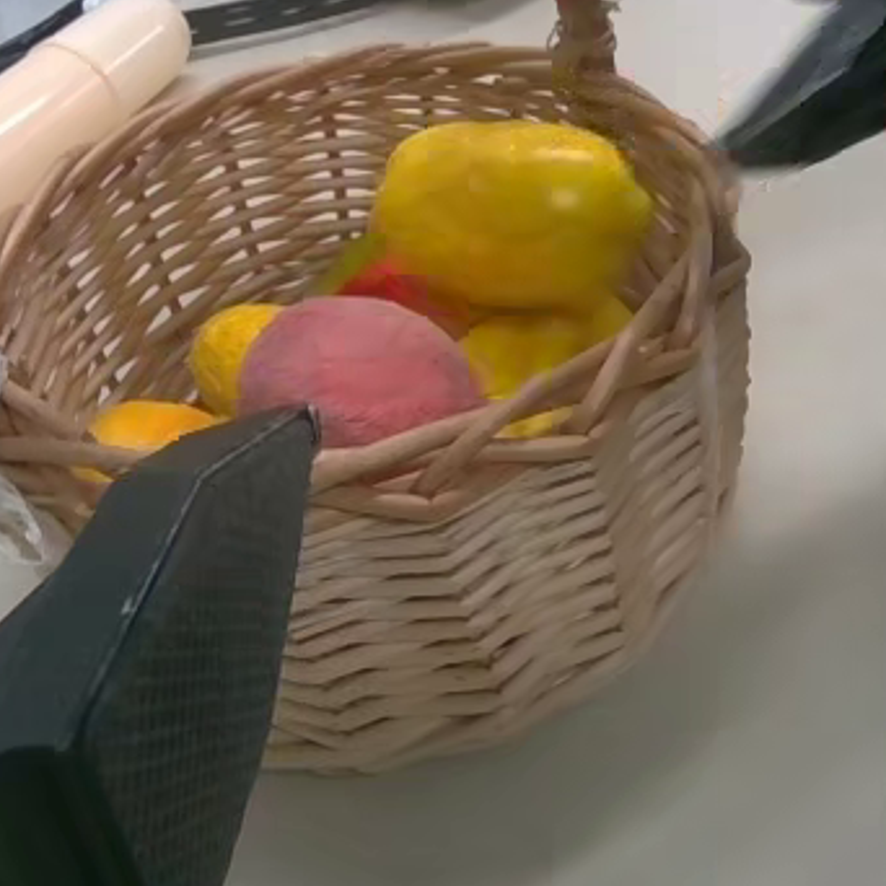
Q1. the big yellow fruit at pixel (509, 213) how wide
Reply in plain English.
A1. Probably around 0.053 meters.

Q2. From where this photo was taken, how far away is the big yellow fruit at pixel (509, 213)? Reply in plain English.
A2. It's roughly 0.286 meters from the lens.

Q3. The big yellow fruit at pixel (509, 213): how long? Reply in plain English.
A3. Around 0.079 meters, longest side.

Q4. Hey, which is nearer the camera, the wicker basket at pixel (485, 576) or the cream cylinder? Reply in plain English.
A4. The wicker basket is nearer the lens.

